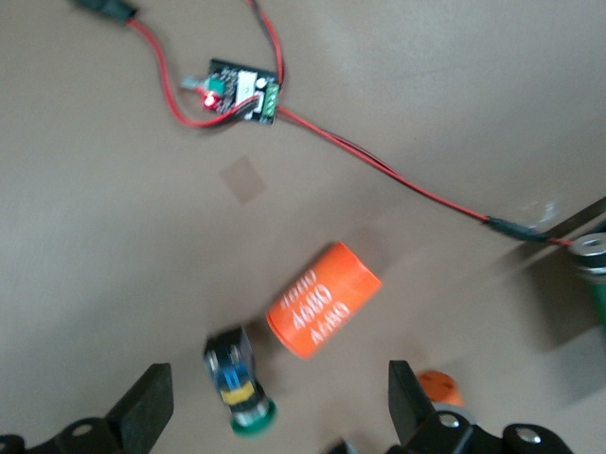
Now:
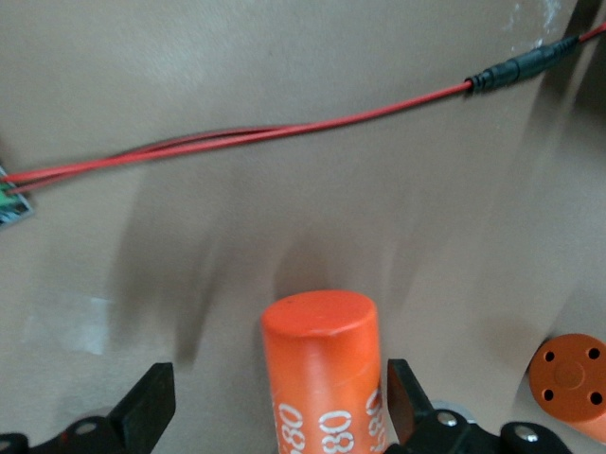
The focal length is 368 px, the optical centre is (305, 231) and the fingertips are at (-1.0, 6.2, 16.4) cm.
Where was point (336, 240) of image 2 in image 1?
[377, 239]
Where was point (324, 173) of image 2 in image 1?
[395, 206]
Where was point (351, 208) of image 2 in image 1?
[394, 231]
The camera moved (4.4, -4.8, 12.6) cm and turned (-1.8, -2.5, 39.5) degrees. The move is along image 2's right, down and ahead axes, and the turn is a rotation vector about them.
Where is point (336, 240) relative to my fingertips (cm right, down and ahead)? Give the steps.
In image 1: (377, 239)
Lens distortion: small
Without the rotation = (377, 239) rotated by (1.8, 2.5, -39.5) degrees = (377, 175)
Shift in y = 175 − 240 = -65 px
Pixels from centre = 175 − 231 = -56 px
Depth = (focal length × move down − pixels from centre × move ahead) ÷ shift = (368 × (-4.8) − (-56) × 12.6) ÷ (-65) = (-1766.4 − (-705.6)) ÷ (-65) = -1060.8 ÷ (-65) = 16.3 cm
Right of the camera = (x − centre x) × depth ÷ focal length = (336 − 305) × 16.3 ÷ 368 = 1.4 cm
Down from the camera = (y − centre y) × depth ÷ focal length = (240 − 231) × 16.3 ÷ 368 = 0.4 cm
From the fingertips = (right, down, depth) − fingertips = (1.4, 0.4, 16.3) − (-1.0, 6.2, 16.4) = (2.4, -5.8, -0.1) cm
Would closing now pinch that exact spot? no
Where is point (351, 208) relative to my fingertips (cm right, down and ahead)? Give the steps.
In image 1: (394, 231)
Lens distortion: small
Without the rotation = (394, 231) rotated by (1.8, 2.5, -39.5) degrees = (386, 157)
Shift in y = 157 − 208 = -51 px
Pixels from centre = 157 − 231 = -74 px
Depth = (focal length × move down − pixels from centre × move ahead) ÷ shift = (368 × (-4.8) − (-74) × 12.6) ÷ (-51) = (-1766.4 − (-932.4)) ÷ (-51) = -834 ÷ (-51) = 16.4 cm
Right of the camera = (x − centre x) × depth ÷ focal length = (351 − 305) × 16.4 ÷ 368 = 2.0 cm
Down from the camera = (y − centre y) × depth ÷ focal length = (208 − 231) × 16.4 ÷ 368 = -1.0 cm
From the fingertips = (right, down, depth) − fingertips = (2.0, -1.0, 16.4) − (-1.0, 6.2, 16.4) = (3.0, -7.2, 0.0) cm
Would closing now pinch that exact spot? no
